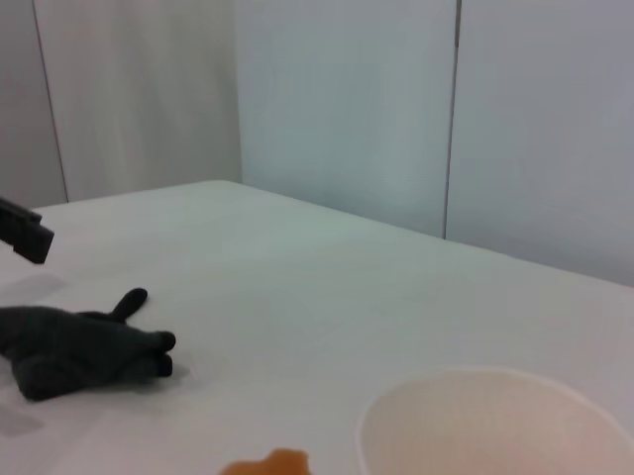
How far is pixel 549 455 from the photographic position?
0.269m

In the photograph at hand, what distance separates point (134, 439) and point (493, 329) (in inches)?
9.16

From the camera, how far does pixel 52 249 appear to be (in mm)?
571

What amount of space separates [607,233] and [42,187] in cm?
125.5

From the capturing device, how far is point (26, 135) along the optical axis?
1345 mm

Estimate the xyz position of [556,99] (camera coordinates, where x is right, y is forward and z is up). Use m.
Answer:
(0.195, 0.508, 0.118)

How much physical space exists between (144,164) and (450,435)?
3.318ft

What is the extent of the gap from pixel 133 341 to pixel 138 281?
0.172m

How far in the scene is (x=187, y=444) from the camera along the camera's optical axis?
0.930 ft

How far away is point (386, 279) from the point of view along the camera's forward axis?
0.484 m

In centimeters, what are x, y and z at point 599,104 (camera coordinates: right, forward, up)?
(22.0, 48.2, 10.8)

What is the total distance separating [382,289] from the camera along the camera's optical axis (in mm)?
463

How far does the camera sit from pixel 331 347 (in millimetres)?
373

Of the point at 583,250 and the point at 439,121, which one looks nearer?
the point at 583,250

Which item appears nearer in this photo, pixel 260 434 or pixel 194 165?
pixel 260 434

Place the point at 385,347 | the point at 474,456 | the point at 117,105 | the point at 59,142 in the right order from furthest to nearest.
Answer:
the point at 59,142 → the point at 117,105 → the point at 385,347 → the point at 474,456

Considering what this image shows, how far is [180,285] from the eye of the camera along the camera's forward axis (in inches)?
18.85

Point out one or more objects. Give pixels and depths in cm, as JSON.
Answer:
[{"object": "rag", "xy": [80, 346], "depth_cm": 32.9}]
